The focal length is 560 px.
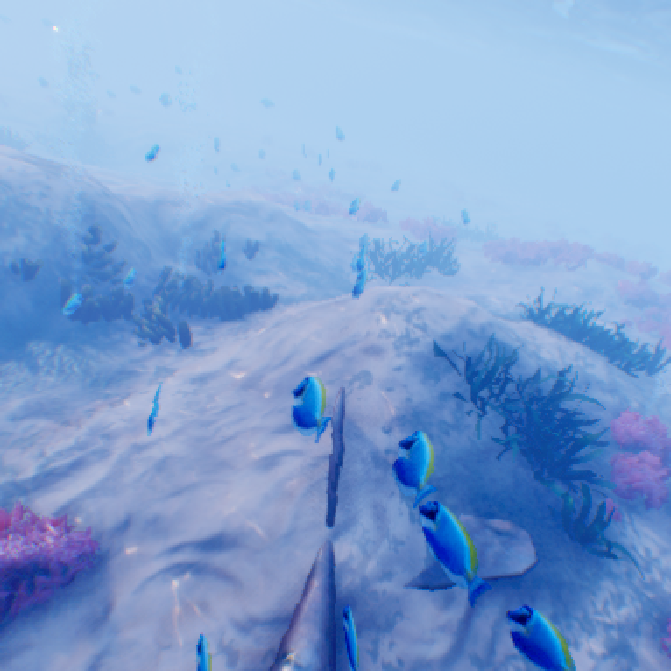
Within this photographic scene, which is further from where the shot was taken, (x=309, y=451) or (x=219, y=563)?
(x=309, y=451)

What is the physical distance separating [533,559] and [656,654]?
2003mm

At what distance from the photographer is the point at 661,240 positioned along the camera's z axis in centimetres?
6083

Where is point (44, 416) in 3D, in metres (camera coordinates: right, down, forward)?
(-4.32, 1.27, 8.66)

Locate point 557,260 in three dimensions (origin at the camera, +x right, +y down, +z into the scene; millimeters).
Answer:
(9135, -2940, 22950)

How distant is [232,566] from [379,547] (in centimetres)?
178

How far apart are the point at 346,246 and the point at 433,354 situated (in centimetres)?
1123

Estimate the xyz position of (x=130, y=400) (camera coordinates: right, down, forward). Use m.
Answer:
(-3.25, 1.10, 9.19)

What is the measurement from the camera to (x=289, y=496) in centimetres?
707

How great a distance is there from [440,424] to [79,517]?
5054 millimetres

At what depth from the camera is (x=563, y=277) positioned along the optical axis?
73.1ft

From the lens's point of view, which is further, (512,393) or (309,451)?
(512,393)

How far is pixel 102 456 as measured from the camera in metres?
7.83

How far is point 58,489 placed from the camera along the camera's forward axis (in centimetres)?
726

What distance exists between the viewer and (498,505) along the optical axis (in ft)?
25.0

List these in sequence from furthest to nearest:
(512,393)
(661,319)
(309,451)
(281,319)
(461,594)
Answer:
(661,319) > (281,319) > (512,393) > (309,451) > (461,594)

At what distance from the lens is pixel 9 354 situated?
406 inches

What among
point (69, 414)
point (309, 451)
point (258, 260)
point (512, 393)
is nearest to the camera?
point (309, 451)

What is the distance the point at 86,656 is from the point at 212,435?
3.27 metres

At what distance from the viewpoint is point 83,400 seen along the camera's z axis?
29.9 ft

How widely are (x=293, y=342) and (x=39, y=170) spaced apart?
7078 mm

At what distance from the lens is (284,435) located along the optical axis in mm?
7996

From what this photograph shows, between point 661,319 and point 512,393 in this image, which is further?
point 661,319
